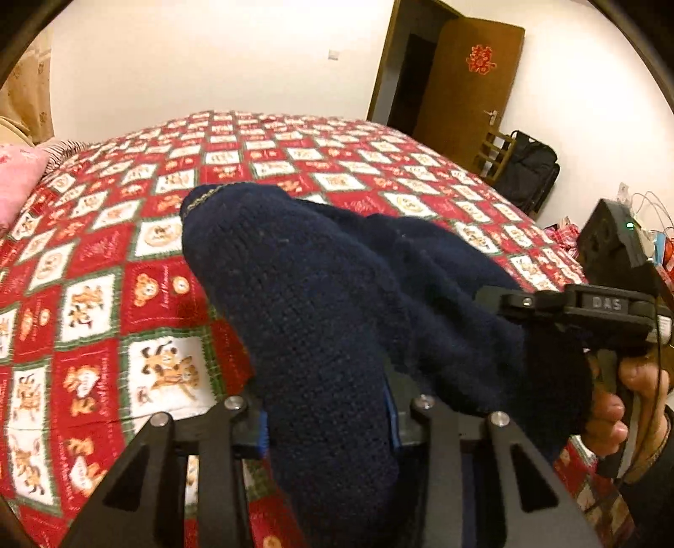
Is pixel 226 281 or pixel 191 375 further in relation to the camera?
pixel 191 375

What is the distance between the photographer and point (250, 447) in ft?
0.20

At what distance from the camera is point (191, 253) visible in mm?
122

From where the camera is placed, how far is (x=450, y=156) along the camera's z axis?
6.857 feet

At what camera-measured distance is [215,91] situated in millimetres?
1241

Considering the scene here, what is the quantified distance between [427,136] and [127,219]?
2842 millimetres

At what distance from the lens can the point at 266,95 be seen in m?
1.45

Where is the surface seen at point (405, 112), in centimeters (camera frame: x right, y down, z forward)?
(116.7, -268.9, 316.8)

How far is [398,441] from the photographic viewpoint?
0.07 meters

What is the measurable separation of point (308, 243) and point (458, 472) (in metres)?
0.10

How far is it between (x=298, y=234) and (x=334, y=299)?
0.04 meters

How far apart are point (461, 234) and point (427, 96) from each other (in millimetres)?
2745

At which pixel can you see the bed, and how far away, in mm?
(127, 236), 251 mm

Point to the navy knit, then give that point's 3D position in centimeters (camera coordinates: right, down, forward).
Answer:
(320, 304), at (-0.3, 0.6, 9.4)

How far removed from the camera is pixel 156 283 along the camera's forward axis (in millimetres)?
223

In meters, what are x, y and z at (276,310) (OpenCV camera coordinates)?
(-0.019, 0.008, 0.090)

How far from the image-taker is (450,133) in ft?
6.57

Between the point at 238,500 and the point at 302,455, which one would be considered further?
the point at 302,455

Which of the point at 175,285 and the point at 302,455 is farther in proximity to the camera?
the point at 175,285
